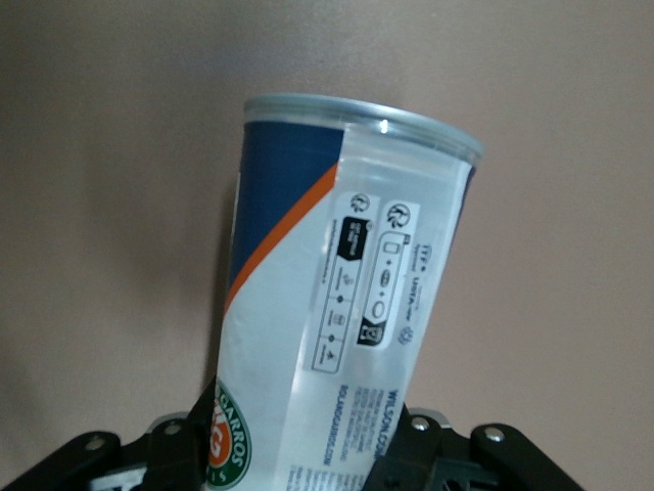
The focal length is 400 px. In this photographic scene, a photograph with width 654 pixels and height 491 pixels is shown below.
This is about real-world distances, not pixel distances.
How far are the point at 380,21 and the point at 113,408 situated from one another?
21.1 centimetres

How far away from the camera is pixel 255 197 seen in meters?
0.095

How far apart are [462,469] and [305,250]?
0.070 metres

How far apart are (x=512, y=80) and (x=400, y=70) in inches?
2.24

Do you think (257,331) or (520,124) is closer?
(257,331)

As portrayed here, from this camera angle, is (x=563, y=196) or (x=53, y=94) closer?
(x=53, y=94)

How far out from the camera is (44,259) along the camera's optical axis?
0.542 feet

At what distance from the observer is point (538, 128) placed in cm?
19.5

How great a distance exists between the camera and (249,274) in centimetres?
9.6

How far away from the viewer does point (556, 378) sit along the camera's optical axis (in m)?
0.209

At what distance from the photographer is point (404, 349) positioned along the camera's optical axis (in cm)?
9.7

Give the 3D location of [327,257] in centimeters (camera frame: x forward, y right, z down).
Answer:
(9.1, 0.0, 0.2)

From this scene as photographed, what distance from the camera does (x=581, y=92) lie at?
0.197m

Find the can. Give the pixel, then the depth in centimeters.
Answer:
(332,307), 9.3 centimeters

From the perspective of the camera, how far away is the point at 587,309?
208 millimetres

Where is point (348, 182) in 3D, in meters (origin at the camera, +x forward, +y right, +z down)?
(0.089, 0.004, -0.014)

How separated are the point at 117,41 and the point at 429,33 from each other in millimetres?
138

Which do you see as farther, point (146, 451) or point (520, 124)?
point (520, 124)
